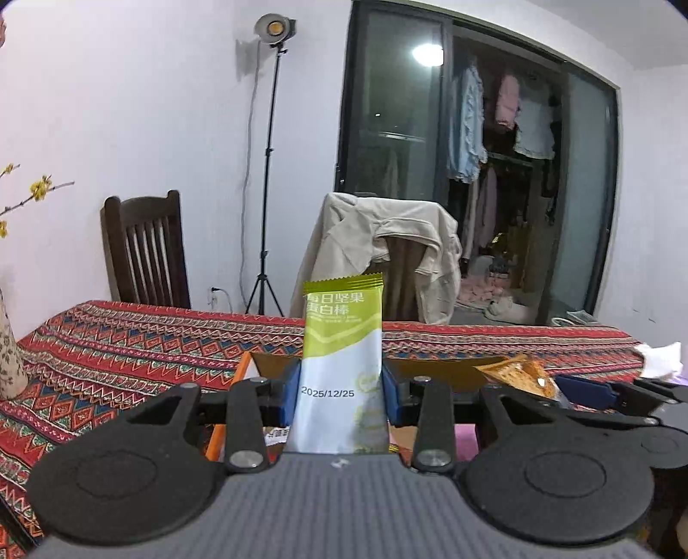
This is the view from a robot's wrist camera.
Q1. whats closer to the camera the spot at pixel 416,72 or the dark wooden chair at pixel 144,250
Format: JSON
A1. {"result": "dark wooden chair at pixel 144,250"}

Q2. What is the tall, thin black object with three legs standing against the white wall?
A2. It is a light stand with a lamp mounted on top.

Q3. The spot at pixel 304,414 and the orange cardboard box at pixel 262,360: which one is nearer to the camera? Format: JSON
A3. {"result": "spot at pixel 304,414"}

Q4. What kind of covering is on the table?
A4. A red patterned tablecloth

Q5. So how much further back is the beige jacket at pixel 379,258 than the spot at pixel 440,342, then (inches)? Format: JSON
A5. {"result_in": 22.6}

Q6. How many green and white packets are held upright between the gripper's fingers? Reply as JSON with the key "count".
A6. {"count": 1}

